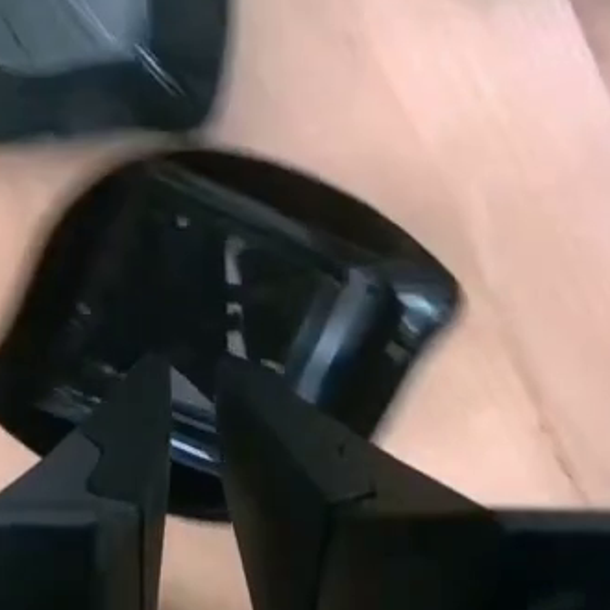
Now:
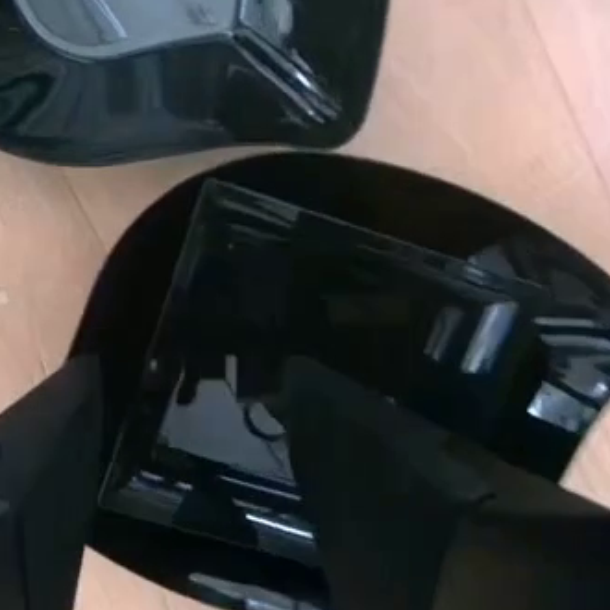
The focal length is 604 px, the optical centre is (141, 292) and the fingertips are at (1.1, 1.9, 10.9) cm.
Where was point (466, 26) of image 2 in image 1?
[314, 39]
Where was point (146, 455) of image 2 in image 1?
[75, 372]
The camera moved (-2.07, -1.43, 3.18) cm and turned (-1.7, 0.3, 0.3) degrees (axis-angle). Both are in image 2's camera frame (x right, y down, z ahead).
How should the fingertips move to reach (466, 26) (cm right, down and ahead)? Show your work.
Same point in image 1: (314, 39)
Lens distortion: small
Without the rotation = (314, 39) rotated by (1.7, -0.3, -0.3) degrees = (311, 17)
Parallax in x = 311 - 466 = -155 px
Pixels from centre = 311 - 141 = 170 px
Depth = (focal length * move right - pixels from centre * move ahead) / parallax = (604 * (-2.07) - 170 * 3.18) / (-155) = (-1250.28 - 540.6) / (-155) = -1790.88 / (-155) = 11.6 cm
Right of the camera = (x - centre x) * depth / focal length = (466 - 141) * 11.6 / 604 = 6.2 cm
Down from the camera = (y - centre y) * depth / focal length = (26 - 292) * 11.6 / 604 = -5.1 cm
From the fingertips = (right, down, depth) - fingertips = (6.2, -5.1, 11.6) - (1.1, 1.9, 10.9) = (5.1, -7.0, 0.7) cm
Would closing now pinch that exact spot? no
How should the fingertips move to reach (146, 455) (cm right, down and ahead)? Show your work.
Same point in image 1: (75, 372)
Lens distortion: small
Without the rotation = (75, 372) rotated by (1.7, -0.3, -0.3) degrees = (72, 354)
Parallax in y = 354 - 455 = -101 px
Pixels from centre = 354 - 292 = 62 px
Depth = (focal length * move down - pixels from centre * move ahead) / parallax = (604 * (-1.43) - 62 * 3.18) / (-101) = (-863.72 - 197.16) / (-101) = -1060.88 / (-101) = 10.5 cm
Right of the camera = (x - centre x) * depth / focal length = (146 - 141) * 10.5 / 604 = 0.1 cm
Down from the camera = (y - centre y) * depth / focal length = (455 - 292) * 10.5 / 604 = 2.8 cm
From the fingertips = (right, down, depth) - fingertips = (0.1, 2.8, 10.5) - (1.1, 1.9, 10.9) = (-1.0, 0.9, -0.4) cm
Would closing now pinch that exact spot? yes
